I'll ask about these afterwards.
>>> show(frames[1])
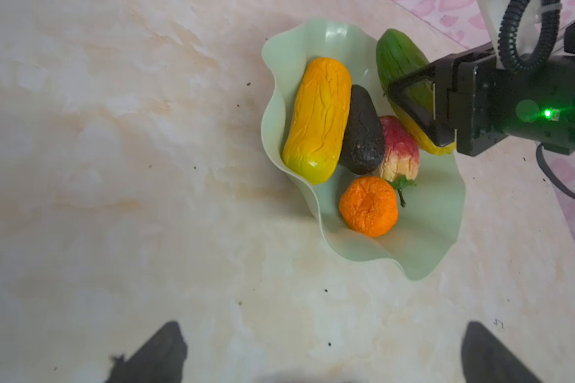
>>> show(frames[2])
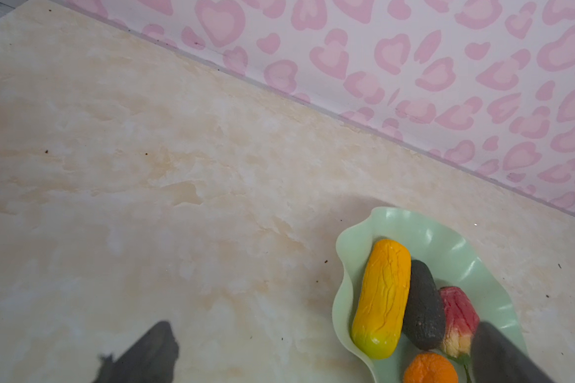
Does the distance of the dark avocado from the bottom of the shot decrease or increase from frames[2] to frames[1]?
increase

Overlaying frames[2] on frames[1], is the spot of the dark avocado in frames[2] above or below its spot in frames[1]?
below

